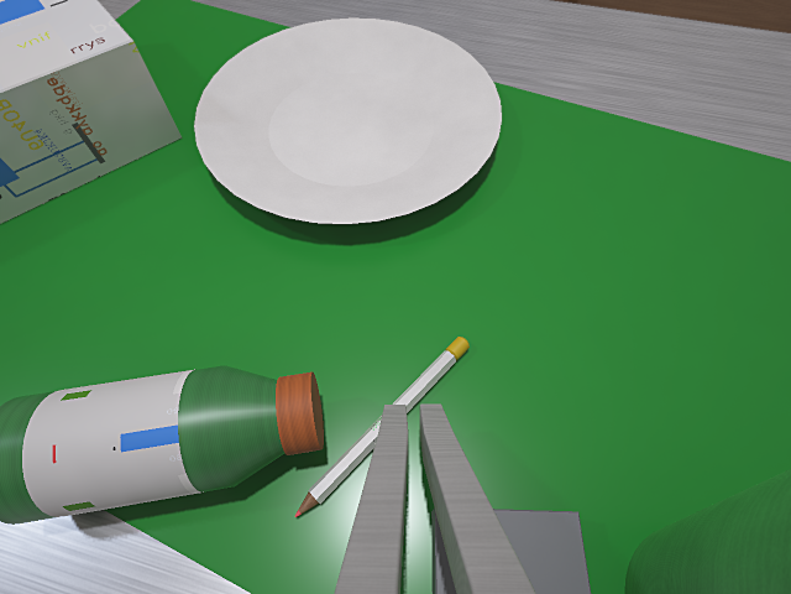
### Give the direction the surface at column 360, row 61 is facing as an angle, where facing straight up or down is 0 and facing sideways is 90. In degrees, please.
24

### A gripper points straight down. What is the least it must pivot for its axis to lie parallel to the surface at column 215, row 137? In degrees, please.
69

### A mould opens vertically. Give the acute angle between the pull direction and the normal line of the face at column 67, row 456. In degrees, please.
22

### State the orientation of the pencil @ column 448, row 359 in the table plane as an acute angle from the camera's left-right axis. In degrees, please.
46

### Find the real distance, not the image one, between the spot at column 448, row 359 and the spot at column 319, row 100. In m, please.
0.196

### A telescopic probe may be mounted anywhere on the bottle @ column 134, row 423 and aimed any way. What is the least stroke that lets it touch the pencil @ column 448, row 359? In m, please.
0.010

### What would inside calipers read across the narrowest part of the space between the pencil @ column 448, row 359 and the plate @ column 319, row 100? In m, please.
0.068

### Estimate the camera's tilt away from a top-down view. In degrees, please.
30

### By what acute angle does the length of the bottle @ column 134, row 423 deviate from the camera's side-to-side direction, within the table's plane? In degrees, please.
9

